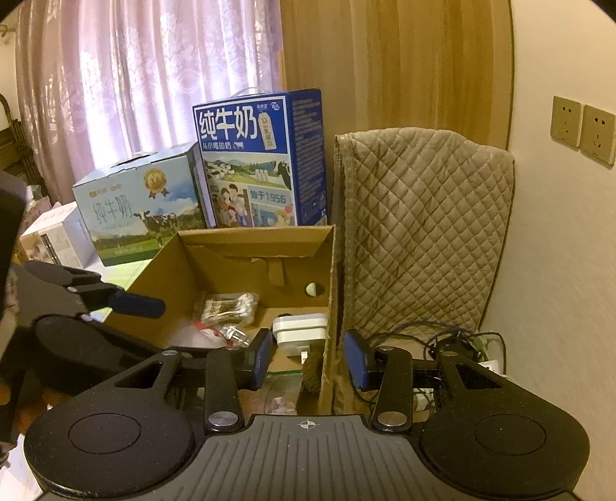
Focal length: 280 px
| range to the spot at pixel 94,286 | 0.169 meters |
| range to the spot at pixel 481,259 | 0.597 meters |
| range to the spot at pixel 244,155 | 0.439 meters |
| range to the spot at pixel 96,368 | 0.093 meters |
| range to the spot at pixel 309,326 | 0.296 meters |
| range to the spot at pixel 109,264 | 0.532 meters |
